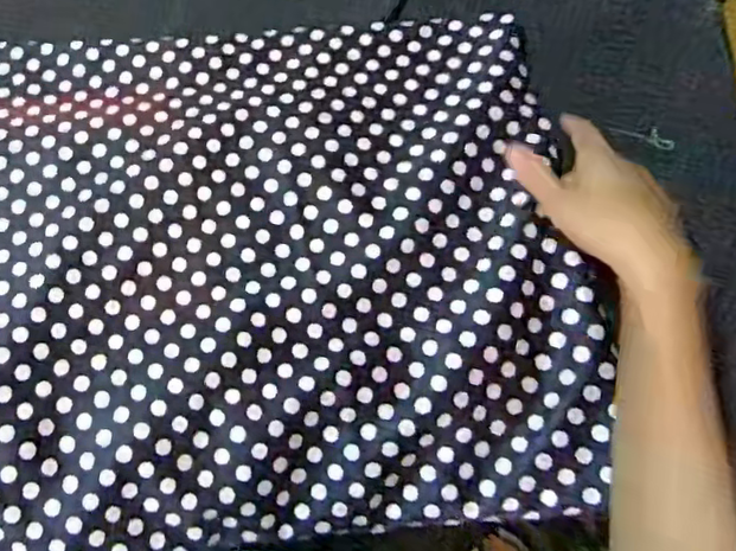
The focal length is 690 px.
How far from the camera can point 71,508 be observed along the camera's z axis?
414mm

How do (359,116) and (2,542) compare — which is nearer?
(2,542)

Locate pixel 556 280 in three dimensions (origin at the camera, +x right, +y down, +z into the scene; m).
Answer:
(0.119, 0.001, 0.495)

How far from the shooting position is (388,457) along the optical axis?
464 mm

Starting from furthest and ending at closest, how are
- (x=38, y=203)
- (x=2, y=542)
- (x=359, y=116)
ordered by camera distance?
(x=359, y=116), (x=38, y=203), (x=2, y=542)

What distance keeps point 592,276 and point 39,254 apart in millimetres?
368

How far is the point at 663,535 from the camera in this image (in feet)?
1.392

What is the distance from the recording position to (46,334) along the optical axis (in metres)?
0.429

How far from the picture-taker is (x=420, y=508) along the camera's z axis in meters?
0.477

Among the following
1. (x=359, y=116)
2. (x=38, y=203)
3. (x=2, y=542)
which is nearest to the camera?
(x=2, y=542)

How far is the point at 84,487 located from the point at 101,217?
0.578 feet

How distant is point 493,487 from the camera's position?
47.8 centimetres

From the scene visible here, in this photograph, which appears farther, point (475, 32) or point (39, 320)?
point (475, 32)

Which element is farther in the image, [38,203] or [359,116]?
[359,116]

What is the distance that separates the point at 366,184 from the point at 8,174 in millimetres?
259

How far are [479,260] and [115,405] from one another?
0.259m

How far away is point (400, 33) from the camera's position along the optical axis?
0.551m

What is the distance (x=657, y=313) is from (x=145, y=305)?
1.004ft

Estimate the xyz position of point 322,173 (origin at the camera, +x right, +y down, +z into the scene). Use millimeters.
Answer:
(-34, -74, 498)

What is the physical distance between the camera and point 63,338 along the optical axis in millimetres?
433

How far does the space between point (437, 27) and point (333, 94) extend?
4.22 inches

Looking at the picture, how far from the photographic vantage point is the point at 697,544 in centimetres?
41.5

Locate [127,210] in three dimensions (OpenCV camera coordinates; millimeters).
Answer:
(-169, -45, 461)
